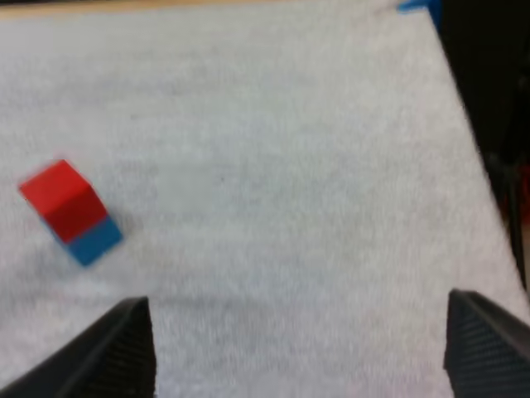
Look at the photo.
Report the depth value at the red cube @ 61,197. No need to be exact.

It's roughly 368 millimetres from the lens.

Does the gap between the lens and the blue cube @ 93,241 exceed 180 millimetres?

yes

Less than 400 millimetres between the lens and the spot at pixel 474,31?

no

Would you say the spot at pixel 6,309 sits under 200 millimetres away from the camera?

no

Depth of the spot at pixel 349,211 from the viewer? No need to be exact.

It's 432 millimetres away.

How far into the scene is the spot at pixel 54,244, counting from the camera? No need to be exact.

Depth: 438 millimetres.

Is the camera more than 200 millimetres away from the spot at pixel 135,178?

yes

